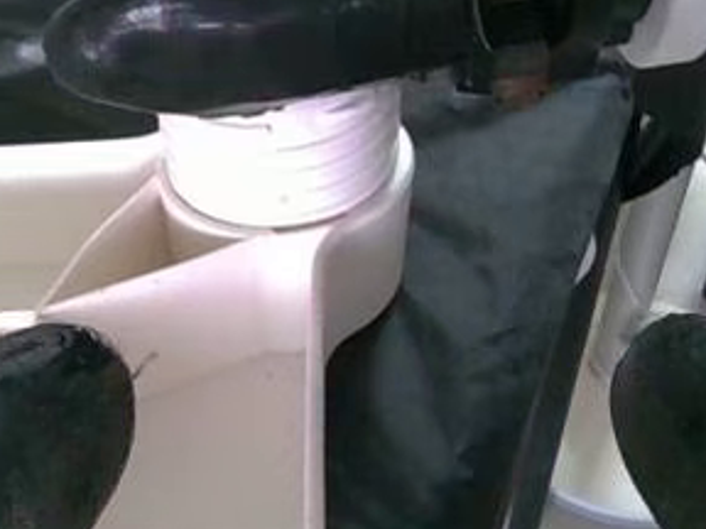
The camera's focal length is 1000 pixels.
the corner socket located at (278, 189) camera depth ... 17.6 centimetres
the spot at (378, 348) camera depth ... 21.0 centimetres
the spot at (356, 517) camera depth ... 17.8 centimetres
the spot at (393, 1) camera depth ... 15.1 centimetres
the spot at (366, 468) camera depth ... 18.6 centimetres
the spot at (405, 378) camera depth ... 20.5 centimetres
